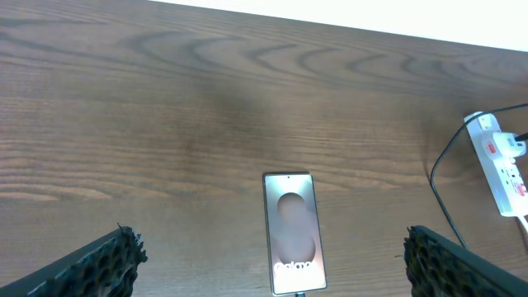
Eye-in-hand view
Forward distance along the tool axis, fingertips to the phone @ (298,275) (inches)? around 7.0in
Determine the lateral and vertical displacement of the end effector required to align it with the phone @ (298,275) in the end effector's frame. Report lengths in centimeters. 4.3cm right, then 23.8cm down
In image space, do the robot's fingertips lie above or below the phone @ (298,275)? above
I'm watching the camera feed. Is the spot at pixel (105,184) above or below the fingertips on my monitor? above
